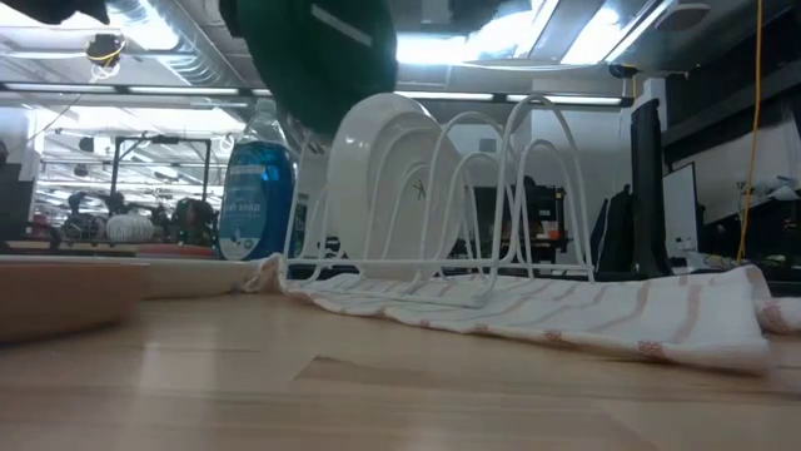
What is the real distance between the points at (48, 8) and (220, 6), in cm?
16.1
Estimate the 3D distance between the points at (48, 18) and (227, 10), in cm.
17.5
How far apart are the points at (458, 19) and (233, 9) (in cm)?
25.0
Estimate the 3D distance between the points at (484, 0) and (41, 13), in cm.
46.6
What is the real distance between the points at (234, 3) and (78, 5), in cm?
15.0
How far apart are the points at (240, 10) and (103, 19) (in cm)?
13.5
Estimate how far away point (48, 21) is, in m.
0.426
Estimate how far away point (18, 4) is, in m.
0.405
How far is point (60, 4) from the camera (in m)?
0.412
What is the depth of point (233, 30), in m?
0.470
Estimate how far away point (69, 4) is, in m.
0.420
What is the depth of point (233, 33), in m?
0.473
